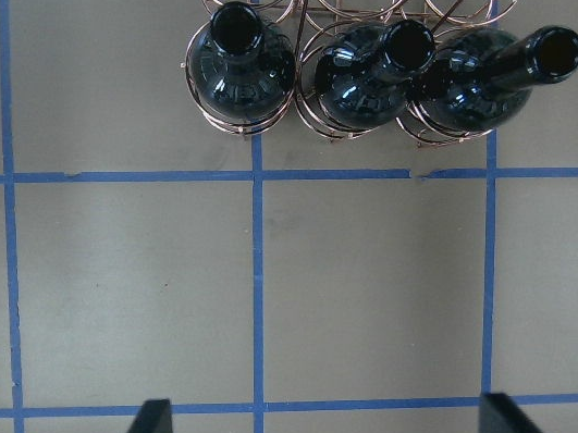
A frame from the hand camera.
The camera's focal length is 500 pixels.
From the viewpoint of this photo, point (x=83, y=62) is 0.490 metres away.
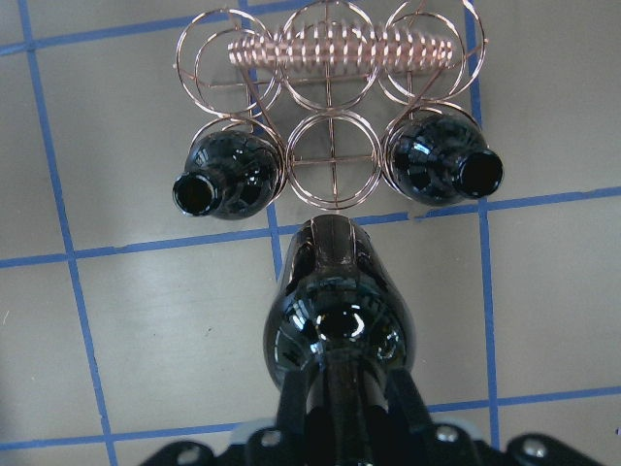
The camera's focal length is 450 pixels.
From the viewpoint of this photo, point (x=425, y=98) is 0.490 metres away.
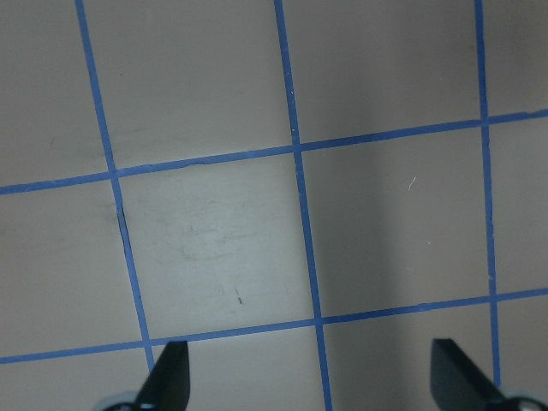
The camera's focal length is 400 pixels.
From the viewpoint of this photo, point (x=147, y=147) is 0.510 metres away.
